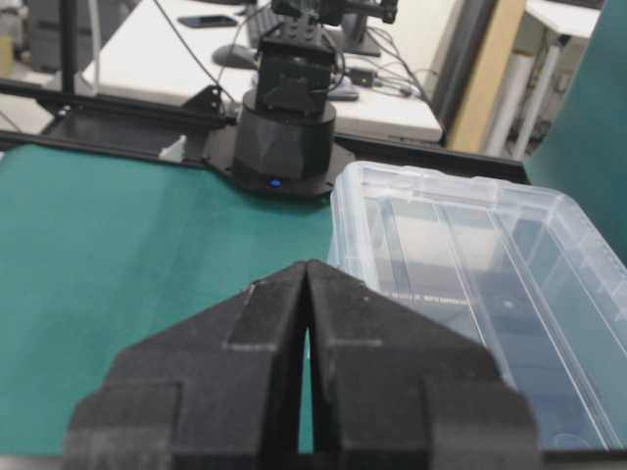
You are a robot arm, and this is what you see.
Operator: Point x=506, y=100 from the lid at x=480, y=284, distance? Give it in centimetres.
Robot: 224
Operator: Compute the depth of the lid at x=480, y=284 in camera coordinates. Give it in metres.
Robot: 0.51
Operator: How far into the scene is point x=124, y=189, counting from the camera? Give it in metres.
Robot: 0.75
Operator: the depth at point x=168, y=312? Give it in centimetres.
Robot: 58
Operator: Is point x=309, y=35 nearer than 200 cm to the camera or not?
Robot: yes
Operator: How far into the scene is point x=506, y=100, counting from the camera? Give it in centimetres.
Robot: 256
